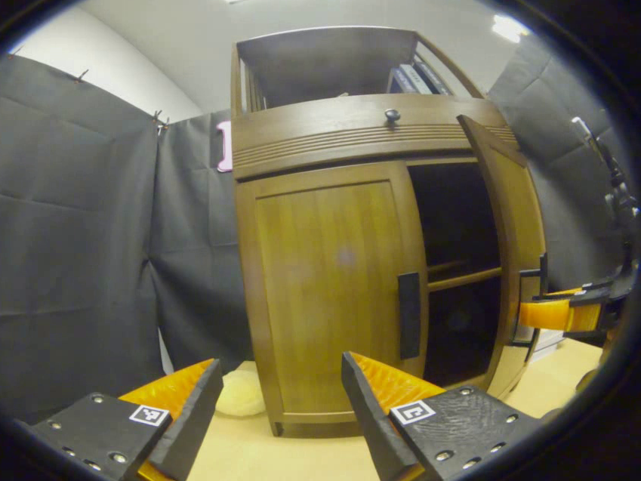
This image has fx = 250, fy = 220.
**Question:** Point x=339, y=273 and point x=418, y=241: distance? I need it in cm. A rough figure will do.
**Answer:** roughly 12 centimetres

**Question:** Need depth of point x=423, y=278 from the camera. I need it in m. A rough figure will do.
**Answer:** roughly 0.32 metres

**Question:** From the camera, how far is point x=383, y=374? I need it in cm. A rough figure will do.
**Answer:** roughly 11 centimetres

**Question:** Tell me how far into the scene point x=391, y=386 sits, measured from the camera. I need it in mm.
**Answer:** roughly 95 millimetres

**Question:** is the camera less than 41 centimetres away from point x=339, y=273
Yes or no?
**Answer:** yes

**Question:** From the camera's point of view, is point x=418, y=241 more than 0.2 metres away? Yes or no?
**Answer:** yes

